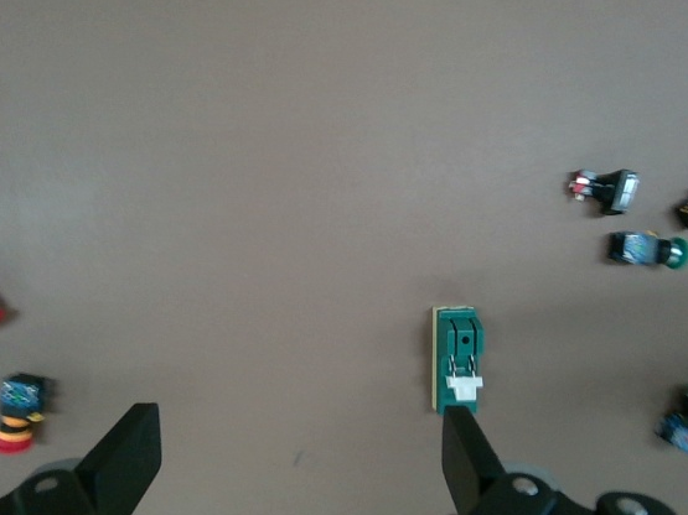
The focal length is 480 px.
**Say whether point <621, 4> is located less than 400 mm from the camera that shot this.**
nope

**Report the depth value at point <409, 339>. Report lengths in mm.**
561 mm

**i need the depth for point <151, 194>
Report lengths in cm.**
51.3 cm

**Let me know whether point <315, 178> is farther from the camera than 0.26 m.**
yep

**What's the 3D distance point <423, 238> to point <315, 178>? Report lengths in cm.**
14.1 cm

